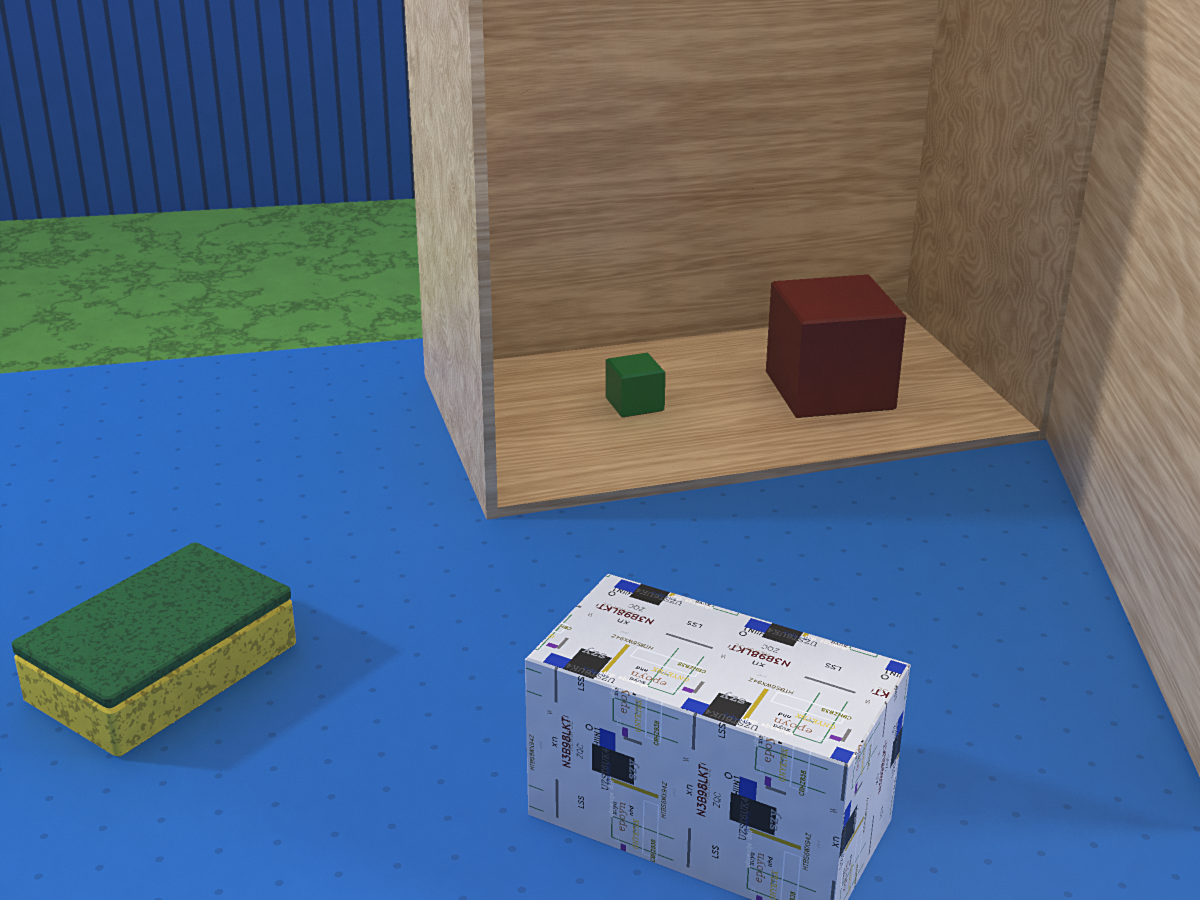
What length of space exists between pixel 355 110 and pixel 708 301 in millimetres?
2720

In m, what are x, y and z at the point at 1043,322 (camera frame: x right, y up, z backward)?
(0.245, 0.070, -0.860)

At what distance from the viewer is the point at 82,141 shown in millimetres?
3466

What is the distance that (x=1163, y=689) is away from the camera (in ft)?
2.20

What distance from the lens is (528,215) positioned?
36.14 inches

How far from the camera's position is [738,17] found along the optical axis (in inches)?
35.31

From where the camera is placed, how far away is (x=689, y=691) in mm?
555

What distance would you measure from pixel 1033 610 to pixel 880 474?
0.455ft

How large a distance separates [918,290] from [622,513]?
0.997 feet

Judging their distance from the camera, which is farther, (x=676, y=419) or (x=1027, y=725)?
(x=676, y=419)

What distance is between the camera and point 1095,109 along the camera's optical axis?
789 mm

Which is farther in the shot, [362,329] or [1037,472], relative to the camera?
[362,329]

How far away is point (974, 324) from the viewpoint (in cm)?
93.5

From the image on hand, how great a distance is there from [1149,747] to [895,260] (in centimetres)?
43.5

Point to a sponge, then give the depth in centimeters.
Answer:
[154, 646], 65.1 centimeters

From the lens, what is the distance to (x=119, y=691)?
62.5cm

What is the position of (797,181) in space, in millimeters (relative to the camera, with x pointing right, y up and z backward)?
(121, 165, -957)

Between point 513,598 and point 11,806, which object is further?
point 513,598
